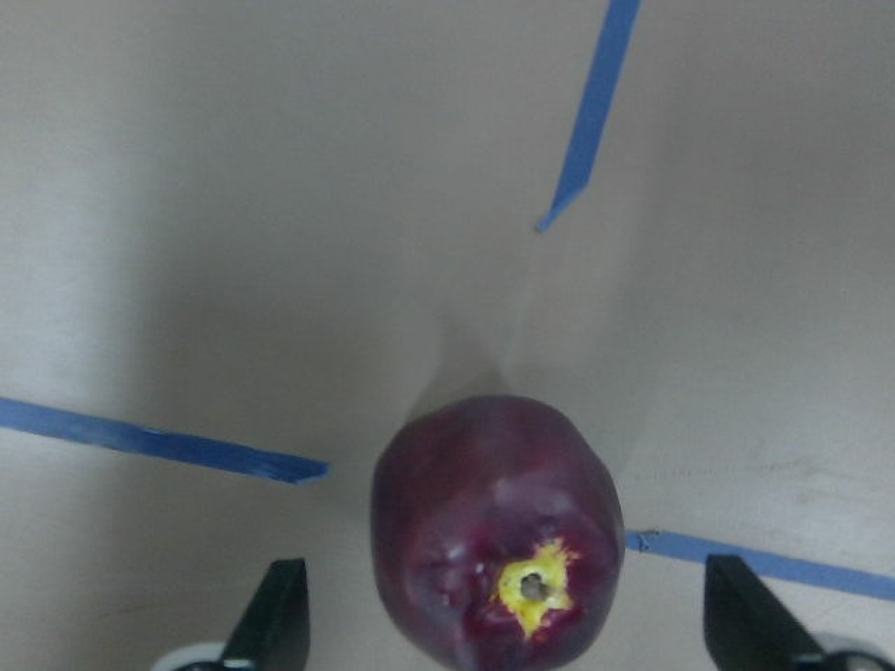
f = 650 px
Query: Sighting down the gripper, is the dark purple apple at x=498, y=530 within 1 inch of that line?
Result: yes
